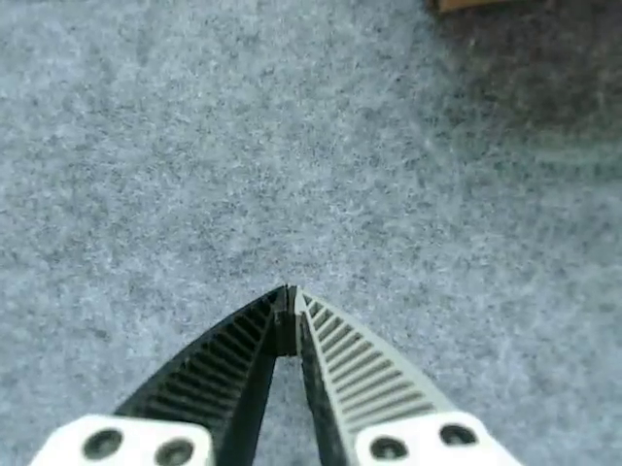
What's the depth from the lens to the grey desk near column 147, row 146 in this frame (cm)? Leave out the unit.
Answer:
13.0
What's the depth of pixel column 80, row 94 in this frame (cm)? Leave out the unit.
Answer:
13.3
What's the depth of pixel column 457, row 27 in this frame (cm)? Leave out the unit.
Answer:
12.0
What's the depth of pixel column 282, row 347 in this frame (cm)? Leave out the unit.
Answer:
11.5
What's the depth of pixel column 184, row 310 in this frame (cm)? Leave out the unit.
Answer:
12.9
